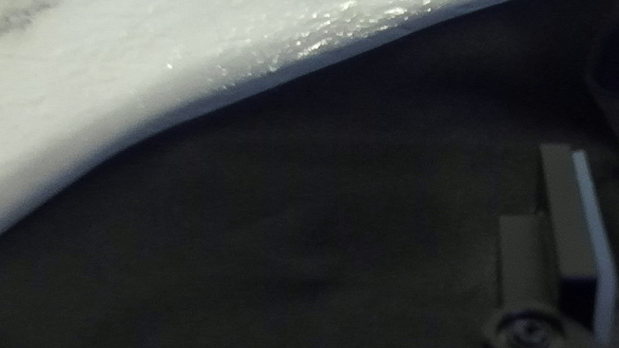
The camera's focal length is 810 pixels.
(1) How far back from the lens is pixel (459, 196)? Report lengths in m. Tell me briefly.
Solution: The depth of pixel (459, 196) is 0.235 meters.
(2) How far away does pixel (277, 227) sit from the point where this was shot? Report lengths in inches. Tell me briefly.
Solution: Seen from the camera, pixel (277, 227) lies at a depth of 10.2 inches.
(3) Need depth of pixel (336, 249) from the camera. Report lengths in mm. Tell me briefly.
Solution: Measured from the camera, pixel (336, 249) is 254 millimeters away.
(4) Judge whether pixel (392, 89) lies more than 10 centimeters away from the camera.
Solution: yep
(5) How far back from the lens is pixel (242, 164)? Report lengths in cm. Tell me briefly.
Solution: Measured from the camera, pixel (242, 164) is 25.5 centimeters away.
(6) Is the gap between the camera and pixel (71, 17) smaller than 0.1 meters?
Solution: nope
